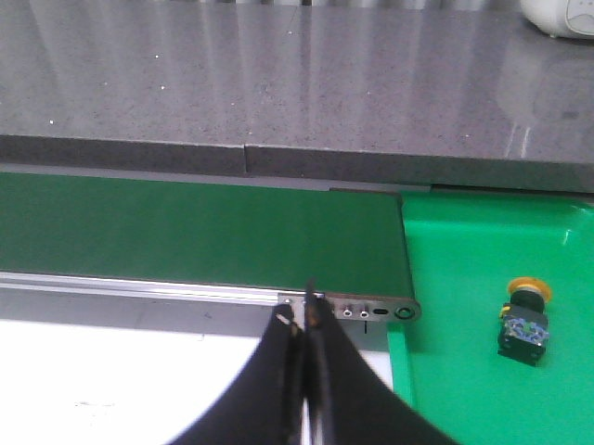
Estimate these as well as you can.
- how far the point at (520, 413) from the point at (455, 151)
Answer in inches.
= 10.8
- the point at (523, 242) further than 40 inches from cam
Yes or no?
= no
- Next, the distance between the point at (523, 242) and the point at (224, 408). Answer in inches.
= 21.6
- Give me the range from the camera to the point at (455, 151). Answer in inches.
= 20.6
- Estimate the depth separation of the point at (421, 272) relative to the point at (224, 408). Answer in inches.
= 17.0
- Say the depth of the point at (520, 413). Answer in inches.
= 14.7
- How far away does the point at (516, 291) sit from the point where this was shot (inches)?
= 17.3
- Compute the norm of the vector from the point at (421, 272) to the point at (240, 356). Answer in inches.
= 8.5
